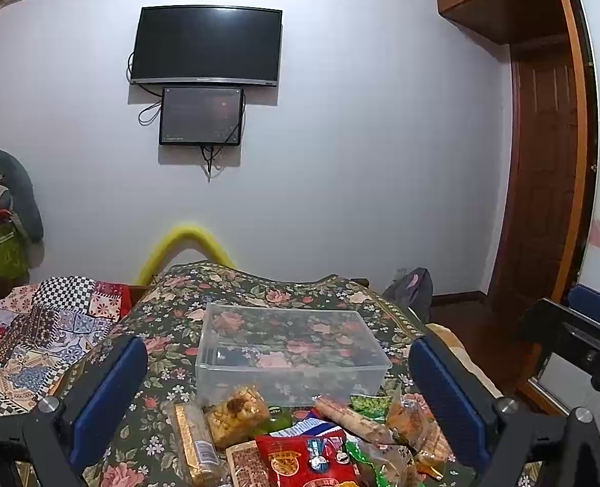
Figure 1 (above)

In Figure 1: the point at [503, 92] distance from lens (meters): 1.8
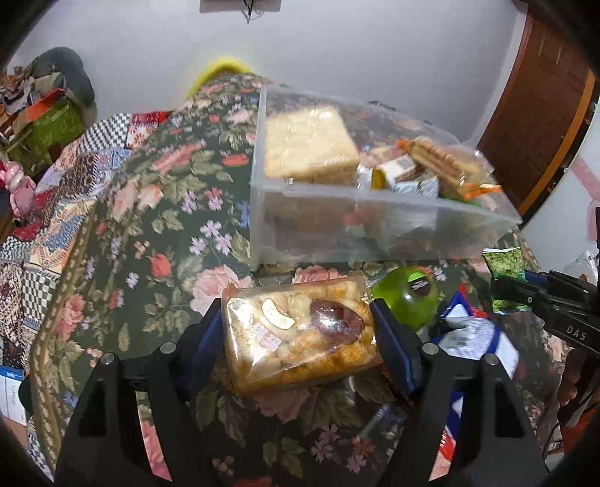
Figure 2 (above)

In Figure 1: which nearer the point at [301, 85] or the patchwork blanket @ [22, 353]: patchwork blanket @ [22, 353]
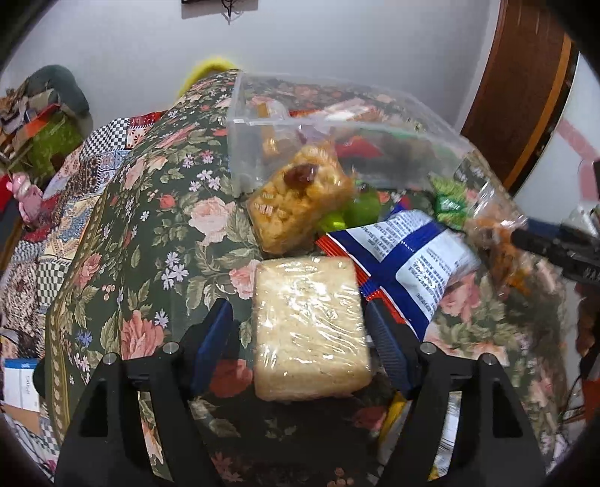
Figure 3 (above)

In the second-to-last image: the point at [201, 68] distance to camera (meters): 0.9
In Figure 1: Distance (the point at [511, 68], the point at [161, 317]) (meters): 2.6
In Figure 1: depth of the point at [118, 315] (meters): 0.9
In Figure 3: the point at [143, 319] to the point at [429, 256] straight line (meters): 0.2
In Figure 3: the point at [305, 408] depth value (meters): 0.1
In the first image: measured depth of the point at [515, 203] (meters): 1.9
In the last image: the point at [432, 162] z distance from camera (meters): 0.2
